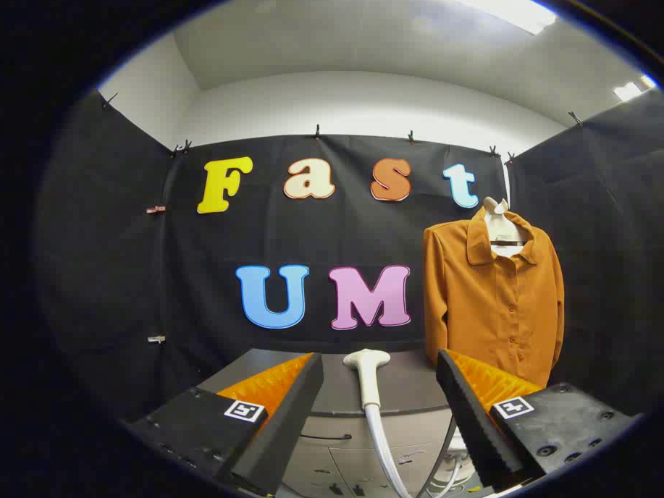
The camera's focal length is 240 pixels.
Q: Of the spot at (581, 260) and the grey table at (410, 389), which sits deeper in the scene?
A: the spot at (581, 260)
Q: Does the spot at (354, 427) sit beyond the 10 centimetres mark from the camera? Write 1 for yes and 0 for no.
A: 1
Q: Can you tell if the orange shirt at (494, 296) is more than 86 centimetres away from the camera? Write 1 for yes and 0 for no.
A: 0
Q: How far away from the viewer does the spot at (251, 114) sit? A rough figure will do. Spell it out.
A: one hundred nineteen centimetres
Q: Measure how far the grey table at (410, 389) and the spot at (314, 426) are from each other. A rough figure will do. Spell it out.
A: twenty-three centimetres
